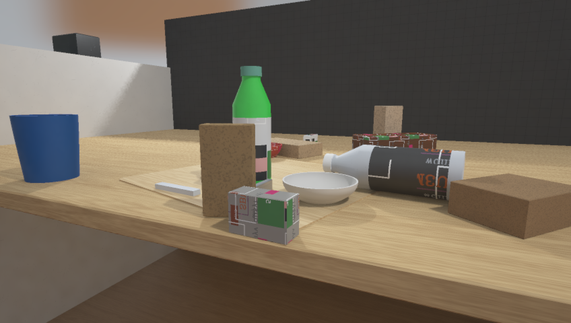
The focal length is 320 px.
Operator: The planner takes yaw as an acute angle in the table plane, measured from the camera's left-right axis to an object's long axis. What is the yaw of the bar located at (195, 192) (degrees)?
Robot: Approximately 31°.
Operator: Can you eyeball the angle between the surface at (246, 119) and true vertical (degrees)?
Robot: Approximately 1°.
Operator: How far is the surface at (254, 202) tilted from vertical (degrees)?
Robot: Approximately 0°.
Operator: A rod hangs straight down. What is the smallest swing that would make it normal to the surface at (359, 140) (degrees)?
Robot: Approximately 90°.
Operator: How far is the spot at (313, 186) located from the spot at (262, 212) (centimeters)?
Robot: Approximately 18.0 cm.
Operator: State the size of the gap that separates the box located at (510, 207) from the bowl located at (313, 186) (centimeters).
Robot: Approximately 10.5 cm.
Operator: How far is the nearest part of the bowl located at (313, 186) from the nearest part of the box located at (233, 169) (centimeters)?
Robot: Approximately 4.7 cm.
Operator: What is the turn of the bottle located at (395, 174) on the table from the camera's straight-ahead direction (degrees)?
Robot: Approximately 59°.
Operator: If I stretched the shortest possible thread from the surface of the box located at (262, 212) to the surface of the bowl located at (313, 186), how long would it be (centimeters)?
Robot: Approximately 7.2 cm.
